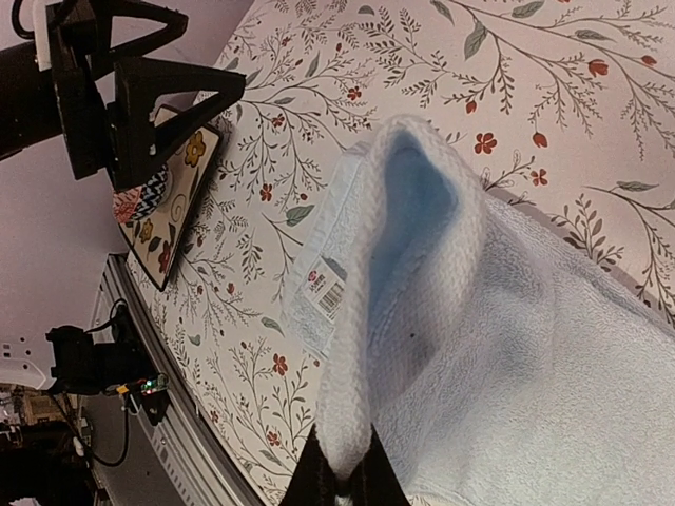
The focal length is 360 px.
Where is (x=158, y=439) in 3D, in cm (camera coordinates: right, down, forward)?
(-26.1, 27.2, 42.5)

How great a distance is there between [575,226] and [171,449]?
0.52 metres

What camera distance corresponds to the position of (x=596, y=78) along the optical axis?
0.18 m

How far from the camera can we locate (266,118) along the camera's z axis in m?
0.36

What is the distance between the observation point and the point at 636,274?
0.542 ft

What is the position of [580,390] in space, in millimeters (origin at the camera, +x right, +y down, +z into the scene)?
(141, 82, 166)

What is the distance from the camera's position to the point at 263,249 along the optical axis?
0.34 metres

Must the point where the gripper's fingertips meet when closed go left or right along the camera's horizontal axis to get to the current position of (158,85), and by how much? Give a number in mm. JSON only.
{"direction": "left", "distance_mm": 81}

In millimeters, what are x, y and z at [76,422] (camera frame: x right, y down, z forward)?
(-701, 458, 703)

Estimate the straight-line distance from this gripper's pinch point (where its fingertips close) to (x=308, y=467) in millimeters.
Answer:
27

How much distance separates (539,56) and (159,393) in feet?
1.81

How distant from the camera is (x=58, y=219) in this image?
465 mm

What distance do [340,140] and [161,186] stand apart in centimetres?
24.1

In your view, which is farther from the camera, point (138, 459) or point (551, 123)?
point (138, 459)

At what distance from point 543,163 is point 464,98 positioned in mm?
78

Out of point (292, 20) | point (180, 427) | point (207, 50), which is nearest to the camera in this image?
point (292, 20)

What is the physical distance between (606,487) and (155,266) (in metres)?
0.51

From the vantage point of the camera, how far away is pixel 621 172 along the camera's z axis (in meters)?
0.17

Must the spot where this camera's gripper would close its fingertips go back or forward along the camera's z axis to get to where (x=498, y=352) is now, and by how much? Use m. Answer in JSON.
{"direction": "forward", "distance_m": 0.101}

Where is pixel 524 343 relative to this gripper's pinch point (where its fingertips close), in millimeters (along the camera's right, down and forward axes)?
(107, 2, 93)

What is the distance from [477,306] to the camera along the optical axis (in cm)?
20.4

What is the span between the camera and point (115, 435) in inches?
20.55

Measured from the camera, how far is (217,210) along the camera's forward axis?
0.38 m

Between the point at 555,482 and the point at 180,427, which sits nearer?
the point at 555,482

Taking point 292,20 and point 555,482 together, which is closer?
point 555,482

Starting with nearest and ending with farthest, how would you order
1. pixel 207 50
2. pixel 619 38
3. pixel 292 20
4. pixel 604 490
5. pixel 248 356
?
pixel 604 490
pixel 619 38
pixel 248 356
pixel 292 20
pixel 207 50

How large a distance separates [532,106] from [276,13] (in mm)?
334
